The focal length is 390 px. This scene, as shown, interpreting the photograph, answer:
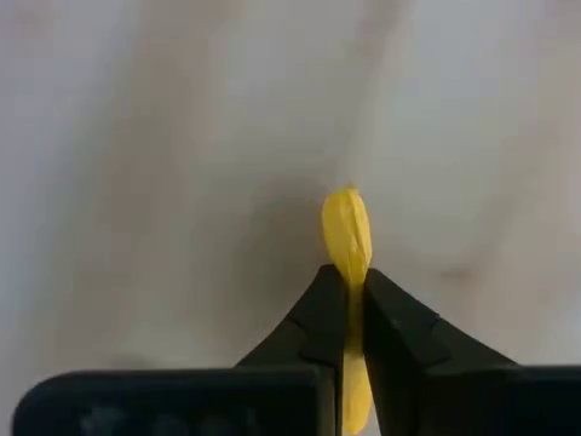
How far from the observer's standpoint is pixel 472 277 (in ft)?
0.401

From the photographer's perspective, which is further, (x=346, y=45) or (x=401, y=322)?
(x=346, y=45)

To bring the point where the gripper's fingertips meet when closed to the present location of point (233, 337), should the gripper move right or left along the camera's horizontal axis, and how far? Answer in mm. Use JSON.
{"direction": "left", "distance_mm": 39}

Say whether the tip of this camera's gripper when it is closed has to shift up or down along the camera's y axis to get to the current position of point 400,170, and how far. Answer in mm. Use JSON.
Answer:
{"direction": "up", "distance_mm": 33}

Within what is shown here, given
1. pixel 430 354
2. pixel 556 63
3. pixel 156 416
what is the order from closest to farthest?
pixel 156 416 < pixel 430 354 < pixel 556 63

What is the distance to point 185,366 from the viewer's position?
5.31 inches

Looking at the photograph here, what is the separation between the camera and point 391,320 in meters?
0.075

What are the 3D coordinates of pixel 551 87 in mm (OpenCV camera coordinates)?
(82, -41, 116)

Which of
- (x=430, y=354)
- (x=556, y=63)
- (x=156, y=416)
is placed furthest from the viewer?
(x=556, y=63)

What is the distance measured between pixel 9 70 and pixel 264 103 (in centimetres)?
8.0

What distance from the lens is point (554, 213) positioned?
0.116m

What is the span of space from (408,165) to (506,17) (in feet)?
0.176

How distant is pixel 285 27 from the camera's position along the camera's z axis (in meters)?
0.134

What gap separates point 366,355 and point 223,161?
7.7 centimetres

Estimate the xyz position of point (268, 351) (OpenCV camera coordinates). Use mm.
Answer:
(-3, 21, 64)

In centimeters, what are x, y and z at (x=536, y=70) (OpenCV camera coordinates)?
(7.7, -4.6, 11.5)

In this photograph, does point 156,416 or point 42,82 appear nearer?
point 156,416

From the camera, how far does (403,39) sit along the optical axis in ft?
0.400

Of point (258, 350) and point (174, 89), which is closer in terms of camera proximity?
point (258, 350)

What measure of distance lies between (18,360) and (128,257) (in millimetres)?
48

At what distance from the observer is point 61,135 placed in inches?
5.18

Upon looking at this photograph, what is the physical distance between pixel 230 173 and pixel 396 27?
72mm

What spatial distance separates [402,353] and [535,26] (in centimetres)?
11.1

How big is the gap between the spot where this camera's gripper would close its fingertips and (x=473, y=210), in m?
0.045

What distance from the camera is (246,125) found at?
0.135 meters

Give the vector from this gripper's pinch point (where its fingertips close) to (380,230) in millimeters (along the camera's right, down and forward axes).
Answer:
(10, -14, 21)

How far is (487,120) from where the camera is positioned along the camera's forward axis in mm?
117
